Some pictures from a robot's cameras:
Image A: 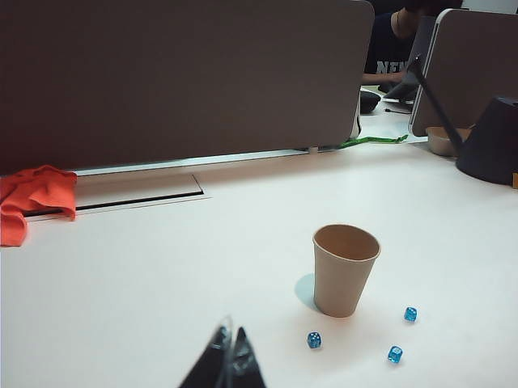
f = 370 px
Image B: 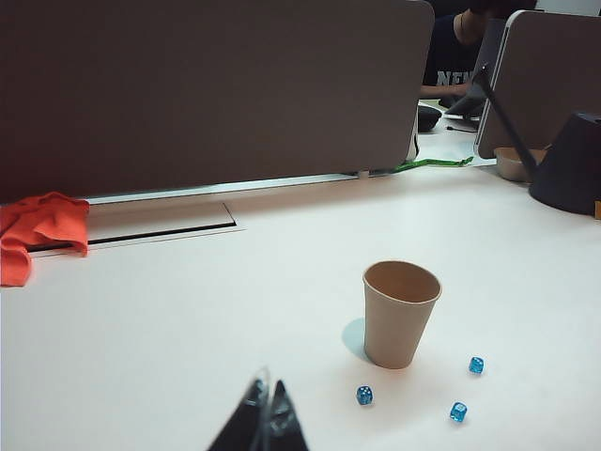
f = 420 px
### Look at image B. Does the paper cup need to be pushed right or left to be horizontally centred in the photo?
left

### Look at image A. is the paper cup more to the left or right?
right

